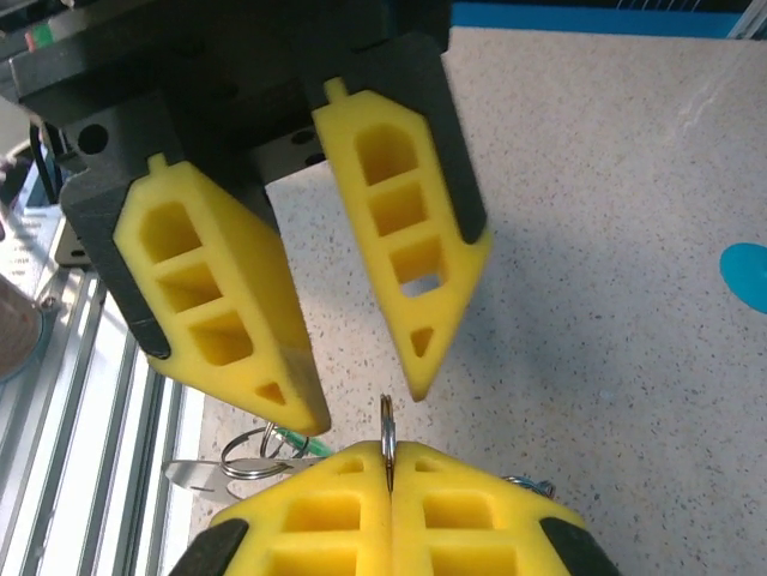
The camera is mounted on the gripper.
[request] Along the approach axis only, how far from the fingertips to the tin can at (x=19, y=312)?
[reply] The tin can at (x=19, y=312) is 0.190 m ahead.
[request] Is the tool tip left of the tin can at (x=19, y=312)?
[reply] nope
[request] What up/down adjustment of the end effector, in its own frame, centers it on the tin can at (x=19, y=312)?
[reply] Move the gripper 0.070 m down.
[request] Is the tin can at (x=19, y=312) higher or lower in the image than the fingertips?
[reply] In the image, the tin can at (x=19, y=312) appears higher than the fingertips.
